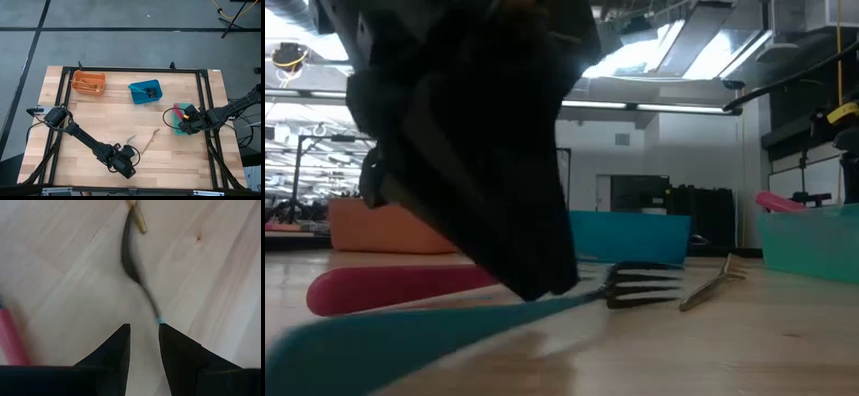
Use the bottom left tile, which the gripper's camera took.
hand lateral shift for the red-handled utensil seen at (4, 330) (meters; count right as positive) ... -0.072
